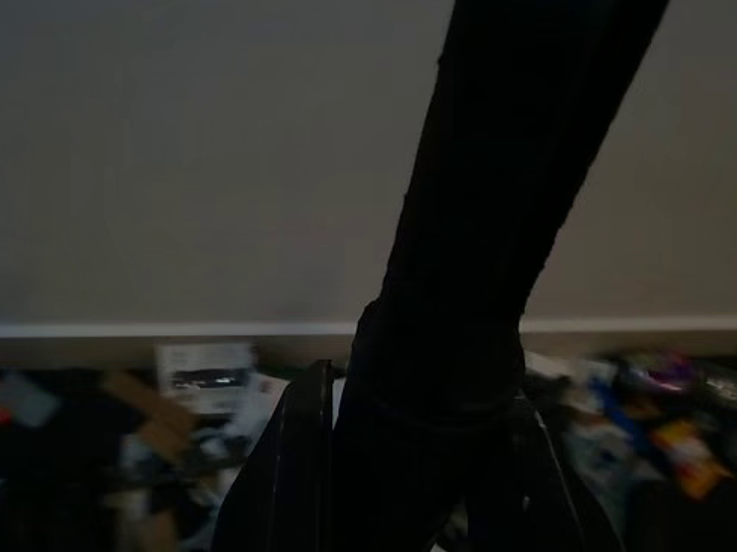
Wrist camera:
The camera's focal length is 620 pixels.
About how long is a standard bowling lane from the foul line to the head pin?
It is about 18 metres, or 60 feet, long.
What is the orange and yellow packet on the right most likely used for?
Holding a packaged product
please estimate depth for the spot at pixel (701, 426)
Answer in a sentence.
Its depth is about 774 millimeters.
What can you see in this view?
A plain wall, a pale horizontal strip, black gripper parts and a blurry jumble of packets, papers and cardboard-like pieces
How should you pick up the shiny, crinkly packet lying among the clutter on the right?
Pinch it gently by an edge so that you don't crush or tear it.
